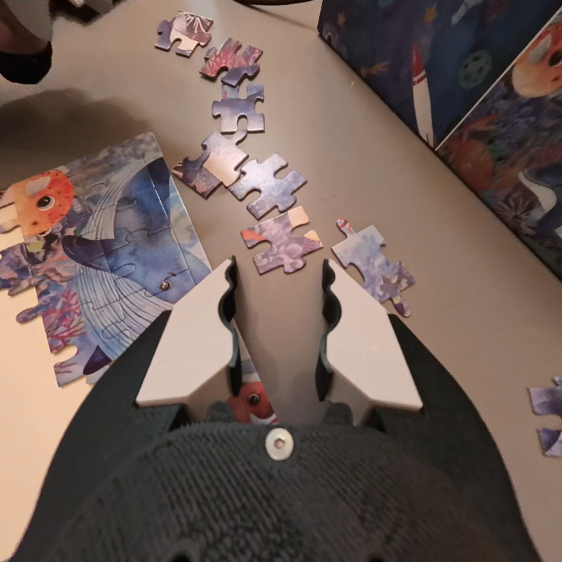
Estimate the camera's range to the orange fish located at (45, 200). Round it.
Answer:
~17 centimeters.
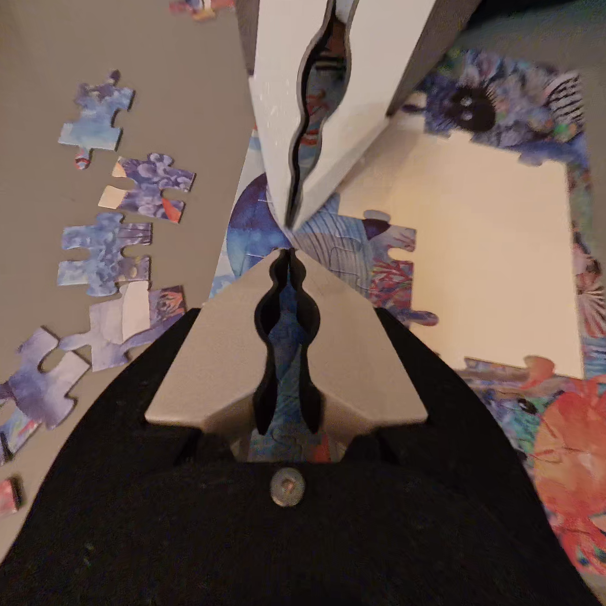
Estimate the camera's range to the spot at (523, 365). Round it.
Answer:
~16 centimeters.
